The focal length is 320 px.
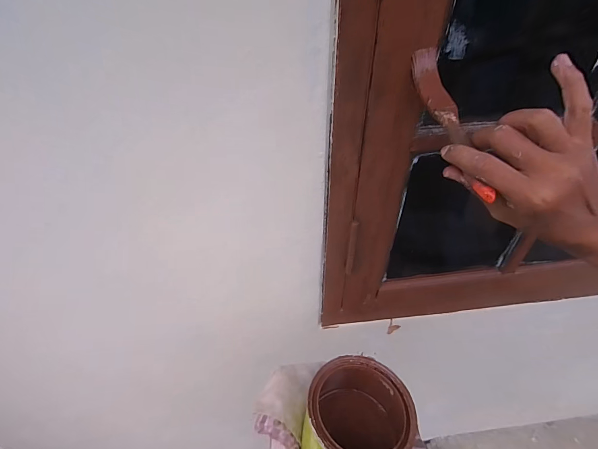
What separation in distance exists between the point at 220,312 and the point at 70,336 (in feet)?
1.430

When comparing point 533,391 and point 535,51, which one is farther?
point 533,391

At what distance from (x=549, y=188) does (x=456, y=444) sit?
141.1 centimetres

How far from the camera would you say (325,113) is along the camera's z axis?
13.55 inches

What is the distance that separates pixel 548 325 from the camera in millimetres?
903

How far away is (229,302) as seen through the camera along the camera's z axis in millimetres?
1121

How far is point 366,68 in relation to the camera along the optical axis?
319 mm

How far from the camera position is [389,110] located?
353 millimetres

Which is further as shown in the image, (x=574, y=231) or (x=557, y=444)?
(x=557, y=444)

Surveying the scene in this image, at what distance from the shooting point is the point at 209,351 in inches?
44.02

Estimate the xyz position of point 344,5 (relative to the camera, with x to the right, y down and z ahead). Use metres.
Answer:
(0.041, -0.194, 0.281)

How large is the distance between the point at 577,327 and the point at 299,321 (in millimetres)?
785

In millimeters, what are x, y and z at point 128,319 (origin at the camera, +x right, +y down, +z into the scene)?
(-555, 311, 1033)

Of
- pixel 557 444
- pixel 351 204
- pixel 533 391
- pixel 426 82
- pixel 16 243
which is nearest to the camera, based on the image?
pixel 426 82

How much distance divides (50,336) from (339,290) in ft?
2.843

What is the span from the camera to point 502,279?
59.9 cm

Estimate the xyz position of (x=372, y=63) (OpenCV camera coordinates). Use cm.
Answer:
(7.4, -16.1, 31.7)

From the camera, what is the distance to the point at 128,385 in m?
1.033

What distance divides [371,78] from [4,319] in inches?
41.27

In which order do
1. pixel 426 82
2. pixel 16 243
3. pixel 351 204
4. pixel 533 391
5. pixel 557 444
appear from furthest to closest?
pixel 557 444
pixel 533 391
pixel 16 243
pixel 351 204
pixel 426 82

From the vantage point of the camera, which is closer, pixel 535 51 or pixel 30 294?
pixel 535 51

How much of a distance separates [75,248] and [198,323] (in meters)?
0.449

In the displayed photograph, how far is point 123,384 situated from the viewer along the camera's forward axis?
102.7 cm
